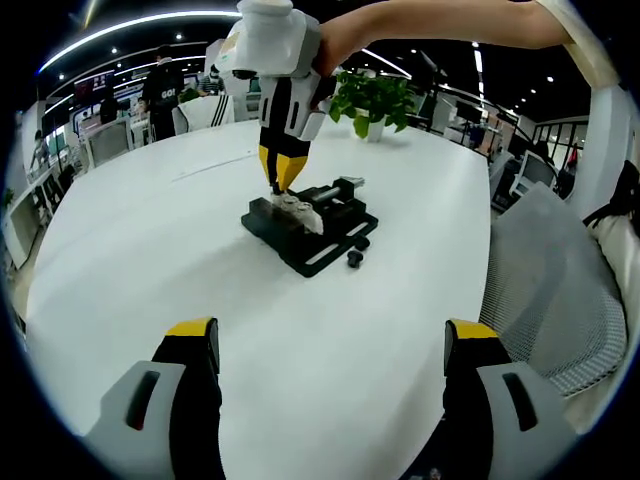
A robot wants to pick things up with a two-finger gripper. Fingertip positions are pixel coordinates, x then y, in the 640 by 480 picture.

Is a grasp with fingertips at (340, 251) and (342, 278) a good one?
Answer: No

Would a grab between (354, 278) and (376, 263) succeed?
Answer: No

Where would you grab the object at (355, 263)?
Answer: [[336, 257], [369, 266]]

